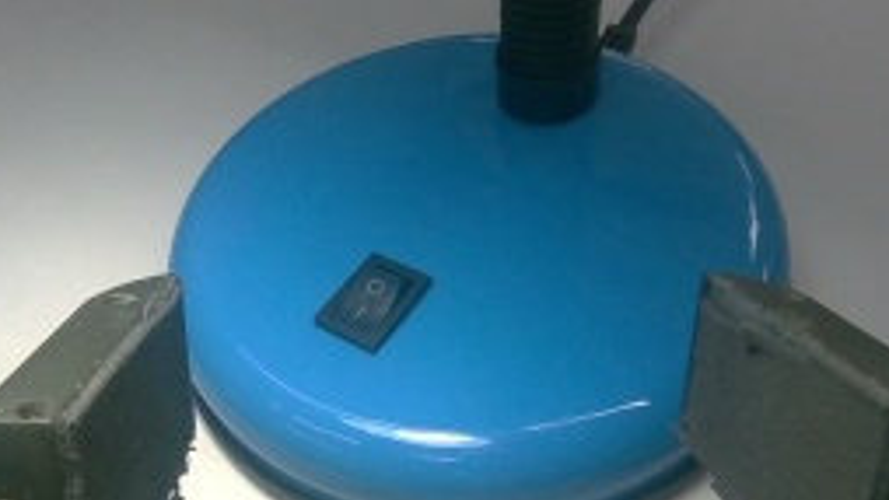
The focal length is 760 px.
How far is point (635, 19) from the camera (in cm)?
21.6
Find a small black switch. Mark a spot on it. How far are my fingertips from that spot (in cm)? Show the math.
Where the fingertips would meet: at (444, 376), depth ≈ 11.2 cm
Small black switch: at (376, 298), depth ≈ 15.2 cm
Forward = object depth - fingertip depth = 15.2 - 11.2 = 4.0 cm
Right of the fingertips ≈ -1.0 cm
Down from the fingertips ≈ -1.3 cm
Straight-line distance = √(forward² + right² + down²) = √(4.0² + (-1.0)² + (-1.3)²) = 4.3 cm
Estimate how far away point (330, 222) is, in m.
0.167
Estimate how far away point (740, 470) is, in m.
0.092
